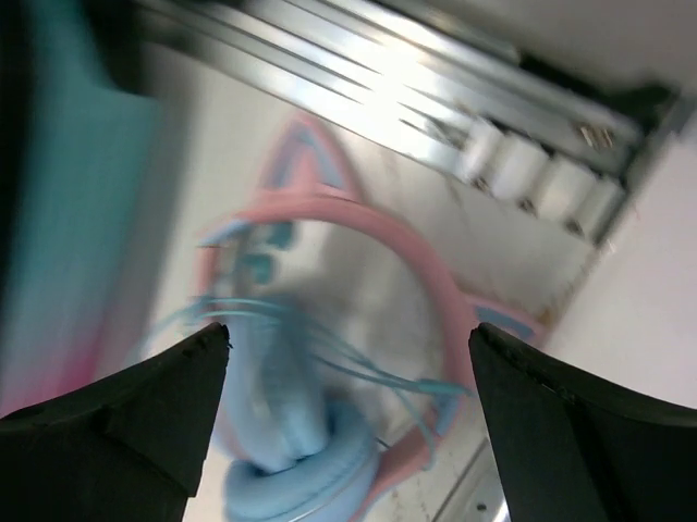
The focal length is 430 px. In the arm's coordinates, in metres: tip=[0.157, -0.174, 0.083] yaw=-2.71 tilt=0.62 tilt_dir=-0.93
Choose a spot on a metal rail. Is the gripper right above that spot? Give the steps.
Metal rail: pixel (436, 98)
Where the gripper would land: (375, 265)
Error right in the image ≈ 0.032 m
Error up in the image ≈ 0.090 m
Image right, in the arm's axes = (cos(yaw), sin(yaw)) = (cos(-2.71), sin(-2.71)) = (-0.908, -0.418)
Image up, in the arm's axes = (-sin(yaw), cos(yaw)) = (0.418, -0.908)
Move = error right * image right + error up * image up = 0.032 * (-0.908, -0.418) + 0.090 * (0.418, -0.908) = (0.009, -0.095) m
New position = tip + move = (0.157, -0.174) + (0.009, -0.095) = (0.166, -0.269) m
Distance to move = sqrt(0.009^2 + (-0.095)^2) = 0.095 m
Lined up (within 0.02 m)? 0.095 >= 0.02, so no
